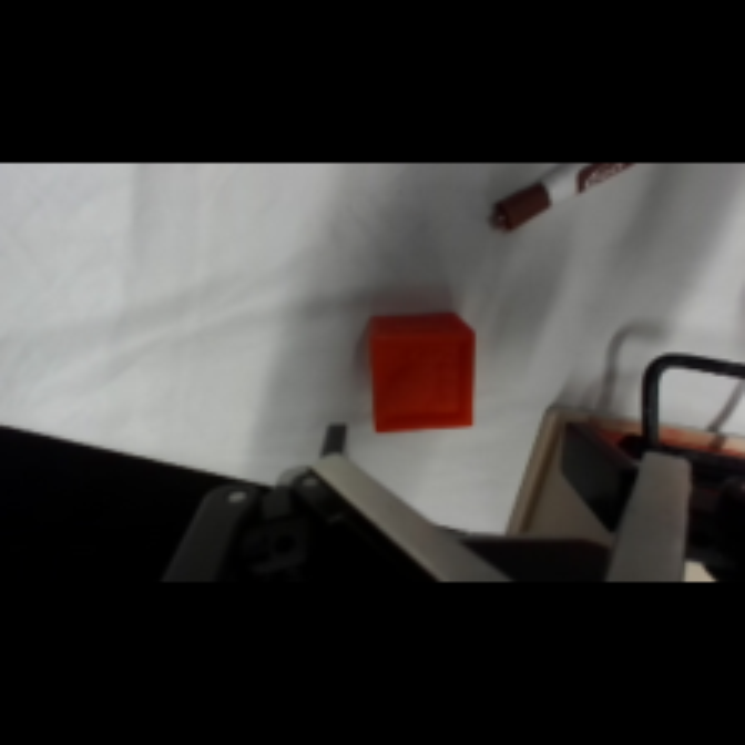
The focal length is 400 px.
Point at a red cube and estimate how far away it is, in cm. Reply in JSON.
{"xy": [420, 370], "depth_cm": 21.9}
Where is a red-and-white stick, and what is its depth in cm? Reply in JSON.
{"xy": [523, 204], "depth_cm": 22.6}
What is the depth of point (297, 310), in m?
0.25
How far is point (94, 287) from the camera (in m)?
0.25
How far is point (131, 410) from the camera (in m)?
0.27
